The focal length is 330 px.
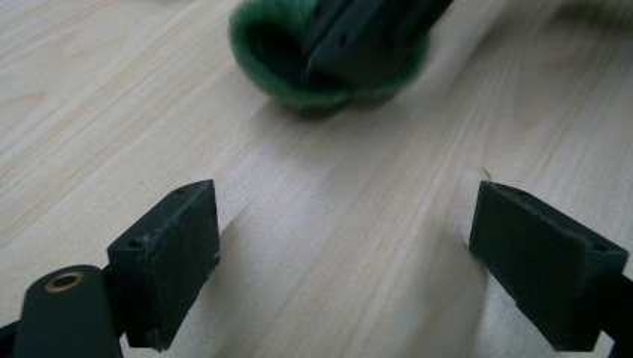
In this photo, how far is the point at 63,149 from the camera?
12.0 centimetres

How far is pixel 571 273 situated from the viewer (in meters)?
0.057

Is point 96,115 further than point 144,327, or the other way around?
point 96,115

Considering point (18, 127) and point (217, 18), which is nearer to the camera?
point (18, 127)

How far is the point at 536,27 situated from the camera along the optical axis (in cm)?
15.2

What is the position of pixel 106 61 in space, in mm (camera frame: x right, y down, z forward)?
(-93, -52, 142)

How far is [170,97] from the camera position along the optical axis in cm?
13.2

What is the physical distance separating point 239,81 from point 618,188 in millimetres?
147

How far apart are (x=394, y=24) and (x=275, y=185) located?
6.3cm

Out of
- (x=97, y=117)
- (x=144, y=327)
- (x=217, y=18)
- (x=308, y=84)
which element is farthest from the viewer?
(x=217, y=18)

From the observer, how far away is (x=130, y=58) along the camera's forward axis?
0.467ft

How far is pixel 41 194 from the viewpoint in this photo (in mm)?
112

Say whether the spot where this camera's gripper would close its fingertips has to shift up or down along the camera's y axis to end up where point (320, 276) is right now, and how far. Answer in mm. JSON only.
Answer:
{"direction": "down", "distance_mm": 22}

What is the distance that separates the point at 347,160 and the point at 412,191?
2.6 cm

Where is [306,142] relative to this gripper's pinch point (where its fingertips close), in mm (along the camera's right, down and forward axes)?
(-13, -21, 8)

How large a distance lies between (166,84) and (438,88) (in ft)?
0.373

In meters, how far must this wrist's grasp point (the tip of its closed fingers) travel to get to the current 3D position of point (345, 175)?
0.009

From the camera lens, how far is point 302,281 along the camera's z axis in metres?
0.099

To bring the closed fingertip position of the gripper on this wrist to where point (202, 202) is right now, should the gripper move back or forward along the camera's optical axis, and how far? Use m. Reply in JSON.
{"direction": "back", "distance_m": 0.034}

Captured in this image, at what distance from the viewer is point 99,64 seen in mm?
141

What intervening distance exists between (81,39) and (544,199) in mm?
204

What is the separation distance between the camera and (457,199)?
0.111 metres

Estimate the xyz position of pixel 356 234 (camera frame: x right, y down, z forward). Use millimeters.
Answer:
(13, 18, 105)

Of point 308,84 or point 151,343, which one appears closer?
point 151,343

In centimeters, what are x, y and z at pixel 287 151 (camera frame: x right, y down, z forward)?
(-1.1, -1.0, 12.0)

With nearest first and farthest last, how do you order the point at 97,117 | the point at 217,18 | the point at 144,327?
1. the point at 144,327
2. the point at 97,117
3. the point at 217,18
